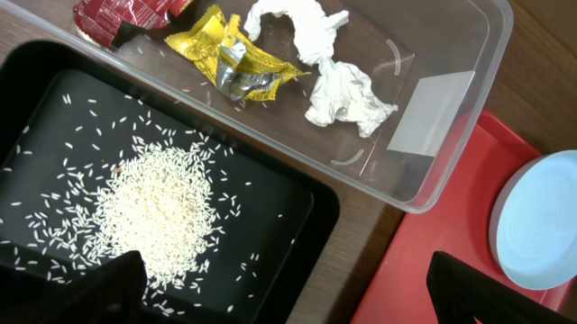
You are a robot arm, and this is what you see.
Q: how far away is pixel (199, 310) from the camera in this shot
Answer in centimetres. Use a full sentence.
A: Measured from the camera, pixel (199, 310) is 27.5 centimetres away.
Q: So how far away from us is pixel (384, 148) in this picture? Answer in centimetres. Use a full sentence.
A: The depth of pixel (384, 148) is 30.3 centimetres.
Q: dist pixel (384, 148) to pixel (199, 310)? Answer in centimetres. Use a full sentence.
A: In the real scene, pixel (384, 148) and pixel (199, 310) are separated by 24.2 centimetres, point to point.
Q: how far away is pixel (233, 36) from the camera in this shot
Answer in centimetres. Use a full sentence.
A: The distance between the lens and pixel (233, 36) is 23.0 centimetres.
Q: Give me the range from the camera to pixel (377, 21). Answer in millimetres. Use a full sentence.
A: From the lens, pixel (377, 21) is about 299 millimetres away.
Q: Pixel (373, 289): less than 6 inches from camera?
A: No.
